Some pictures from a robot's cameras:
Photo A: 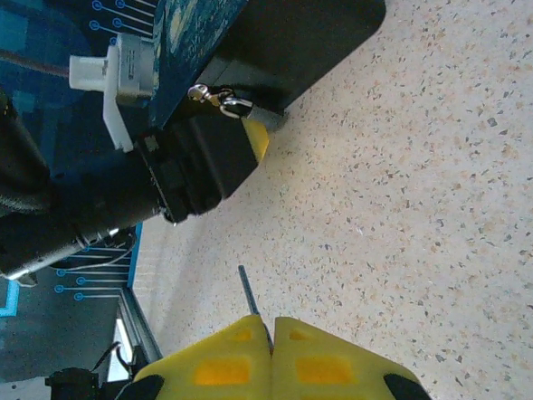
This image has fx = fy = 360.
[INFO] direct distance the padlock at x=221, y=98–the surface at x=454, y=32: 0.15 metres
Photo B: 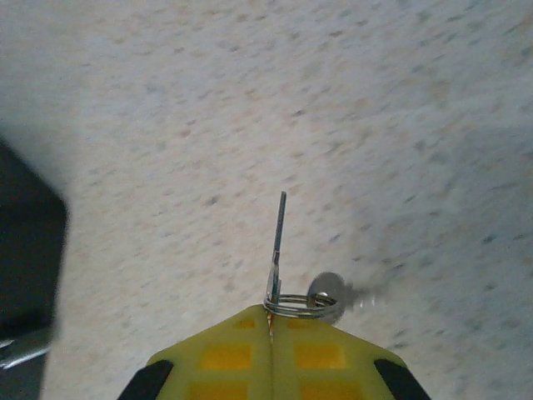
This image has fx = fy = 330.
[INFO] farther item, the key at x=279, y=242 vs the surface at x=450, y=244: the key at x=279, y=242
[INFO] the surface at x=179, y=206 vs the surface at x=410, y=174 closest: the surface at x=410, y=174
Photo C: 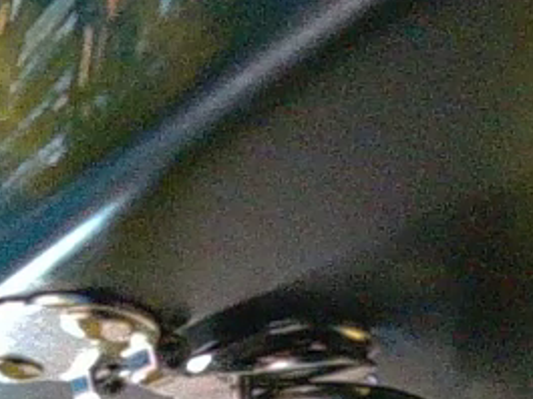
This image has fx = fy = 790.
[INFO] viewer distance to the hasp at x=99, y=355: 0.06 metres
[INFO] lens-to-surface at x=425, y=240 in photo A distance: 0.18 metres
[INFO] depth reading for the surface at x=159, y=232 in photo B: 0.19 metres
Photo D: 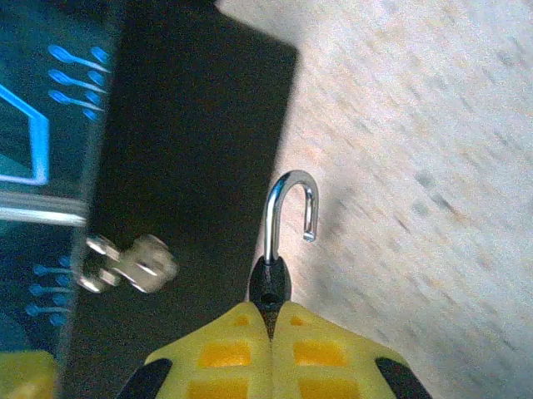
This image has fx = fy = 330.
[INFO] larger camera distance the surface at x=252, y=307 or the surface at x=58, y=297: the surface at x=58, y=297
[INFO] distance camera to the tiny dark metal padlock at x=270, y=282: 0.10 metres
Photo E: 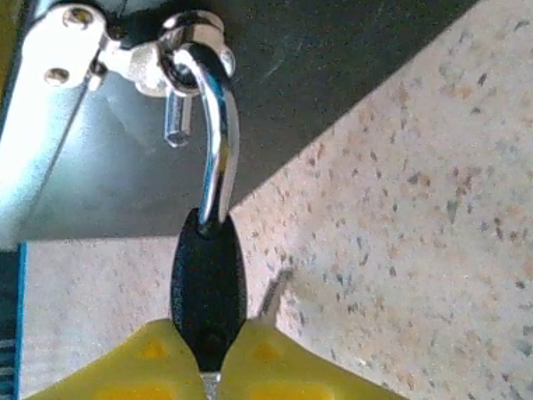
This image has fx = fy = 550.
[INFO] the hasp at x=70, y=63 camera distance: 0.09 metres
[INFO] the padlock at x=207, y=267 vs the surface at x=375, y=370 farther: the surface at x=375, y=370
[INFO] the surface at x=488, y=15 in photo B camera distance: 0.09 metres
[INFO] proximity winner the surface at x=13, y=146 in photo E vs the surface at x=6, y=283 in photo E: the surface at x=13, y=146 in photo E
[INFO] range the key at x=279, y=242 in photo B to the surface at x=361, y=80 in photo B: 0.07 metres
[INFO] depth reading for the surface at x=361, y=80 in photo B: 0.12 metres
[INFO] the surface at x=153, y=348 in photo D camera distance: 0.15 metres
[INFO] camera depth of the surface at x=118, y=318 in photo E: 0.31 metres
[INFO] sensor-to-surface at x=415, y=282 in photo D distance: 0.09 metres
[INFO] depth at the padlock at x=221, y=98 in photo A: 0.25 metres
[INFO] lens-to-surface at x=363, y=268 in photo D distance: 0.11 metres
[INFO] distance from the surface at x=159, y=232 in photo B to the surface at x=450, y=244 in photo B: 0.15 metres
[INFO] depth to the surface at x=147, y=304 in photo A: 0.61 metres
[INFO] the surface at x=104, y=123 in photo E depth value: 0.11 metres
